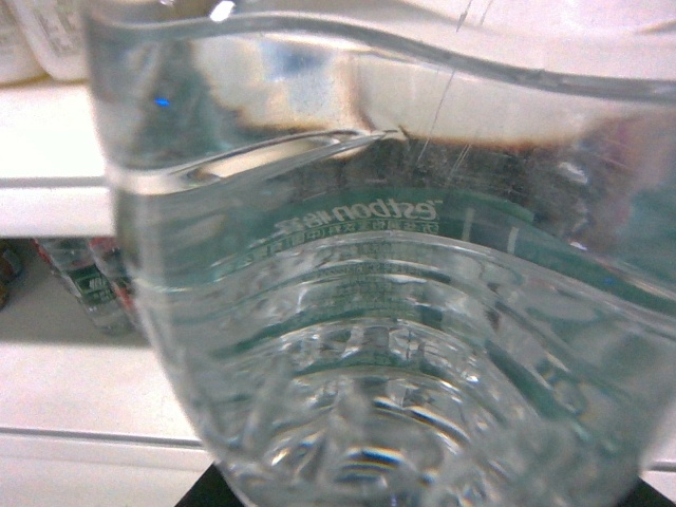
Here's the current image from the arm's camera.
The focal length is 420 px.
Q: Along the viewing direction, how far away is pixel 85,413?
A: The depth is 418 mm.
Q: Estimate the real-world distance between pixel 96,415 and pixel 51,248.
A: 171 mm or so.
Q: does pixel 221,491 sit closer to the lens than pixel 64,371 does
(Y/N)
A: Y
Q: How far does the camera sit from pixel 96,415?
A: About 415 mm from the camera.
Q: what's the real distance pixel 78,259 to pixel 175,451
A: About 214 mm apart.
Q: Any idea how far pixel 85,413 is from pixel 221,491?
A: Roughly 426 mm.
